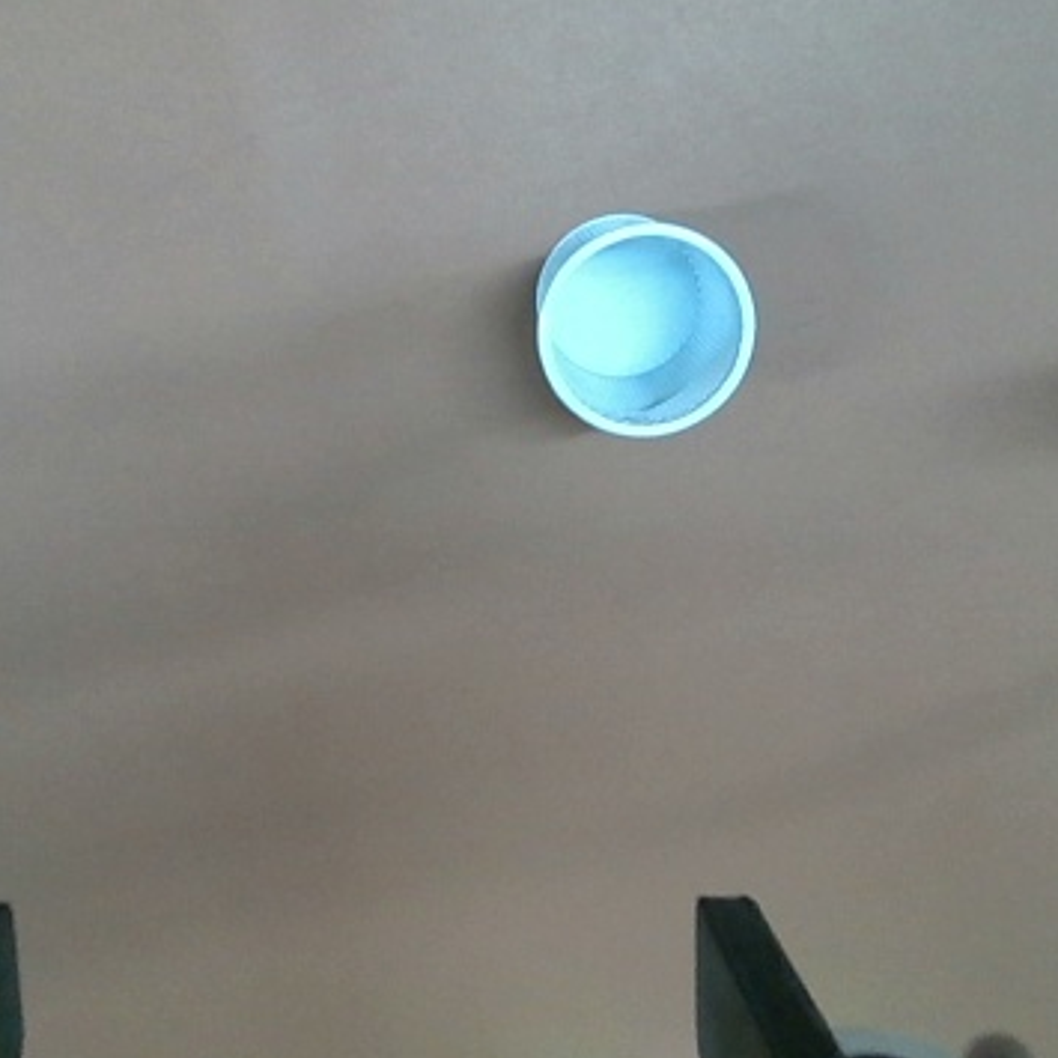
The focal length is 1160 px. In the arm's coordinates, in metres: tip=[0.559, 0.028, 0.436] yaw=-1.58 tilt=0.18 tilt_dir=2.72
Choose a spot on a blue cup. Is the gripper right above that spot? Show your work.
Blue cup: pixel (645, 326)
Going straight down, the gripper lands at: (463, 380)
Error right in the image ≈ 0.089 m
Error up in the image ≈ 0.028 m
Image right, in the arm's axes = (cos(yaw), sin(yaw)) = (cos(-1.58), sin(-1.58)) = (-0.009, -1.000)
Image up, in the arm's axes = (-sin(yaw), cos(yaw)) = (1.000, -0.009)
Move = error right × image right + error up × image up = 0.089 × (-0.009, -1.000) + 0.028 × (1.000, -0.009) = (0.027, -0.089) m
Target = tip + move = (0.559, 0.028) + (0.027, -0.089) = (0.586, -0.061) m
Distance to move = √(0.027² + (-0.089)²) = 0.093 m
Lined up (within 0.02 m)? 0.093 ≥ 0.02, so no
